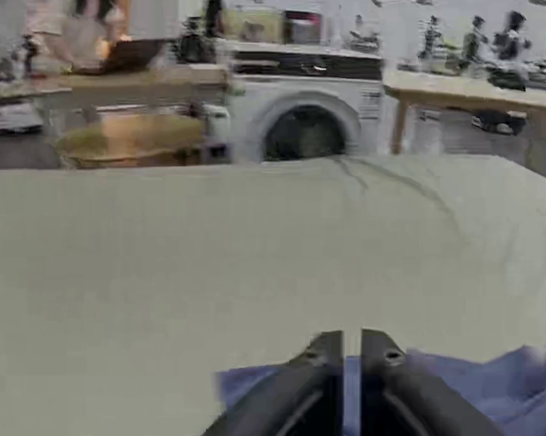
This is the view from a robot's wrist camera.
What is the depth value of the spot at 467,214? Looks like 2 feet.
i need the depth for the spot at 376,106 Roughly 4 feet.
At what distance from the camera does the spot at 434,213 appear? Depth: 2 feet.
